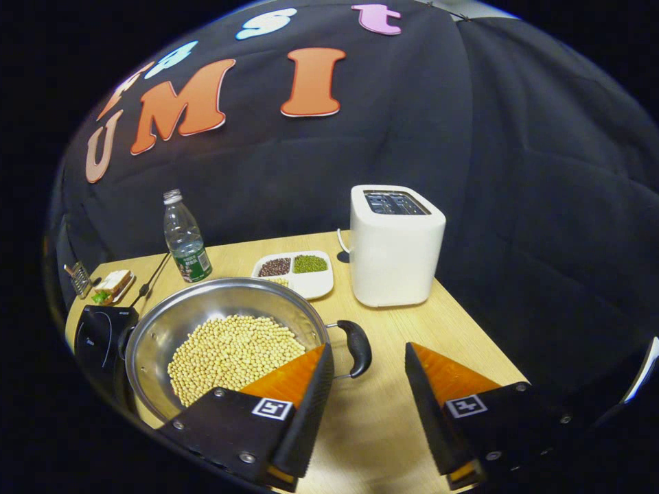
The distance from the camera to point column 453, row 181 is 584 mm.
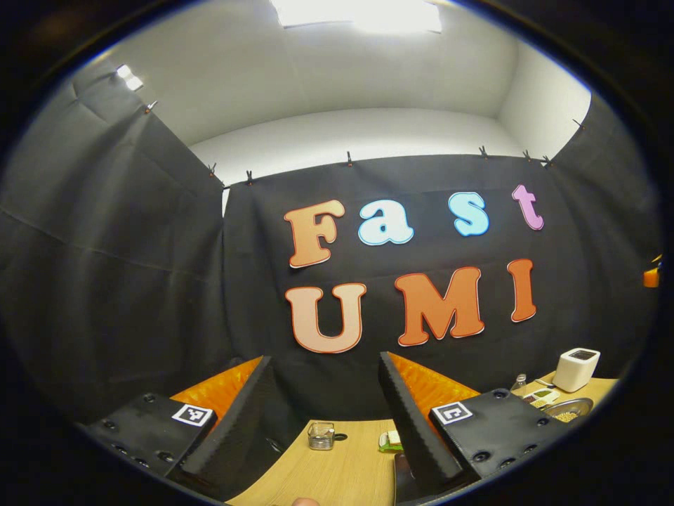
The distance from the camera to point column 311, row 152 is 1952 mm.
